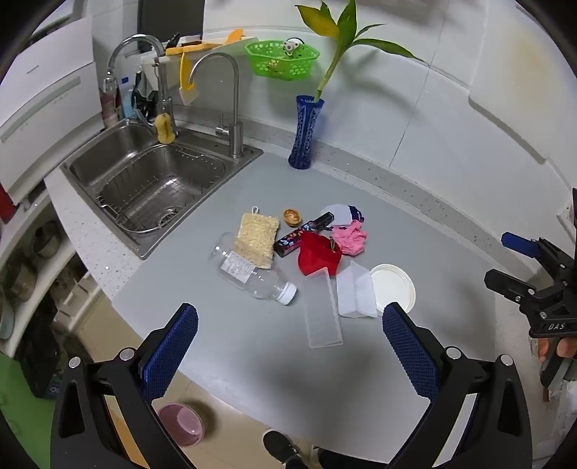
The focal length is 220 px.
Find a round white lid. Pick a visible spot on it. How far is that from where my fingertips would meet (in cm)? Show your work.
Where the fingertips would meet: pixel (290, 302), depth ≈ 13.1 cm
Round white lid: pixel (289, 290), depth ≈ 29.9 cm
Forward = object depth - fingertip depth = 29.9 - 13.1 = 16.8 cm
Right of the fingertips ≈ -0.1 cm
Down from the fingertips ≈ 2.8 cm
Total distance = √(forward² + right² + down²) = √(16.8² + (-0.1)² + 2.8²) = 17.0 cm
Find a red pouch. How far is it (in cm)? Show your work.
Pixel: (315, 254)
Opposite edges: (299, 252), (340, 258)
Apparent span = √((340 - 299)² + (258 - 252)²) = 41 px
Physical span ≈ 6.3 cm
Depth = focal length × physical span / apparent span = 220 × 6.3 / 41 = 33.8 cm
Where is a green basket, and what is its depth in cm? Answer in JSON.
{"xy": [269, 61], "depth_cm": 32.0}
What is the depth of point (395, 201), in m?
0.50
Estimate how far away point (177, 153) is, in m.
0.55
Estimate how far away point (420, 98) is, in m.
0.32
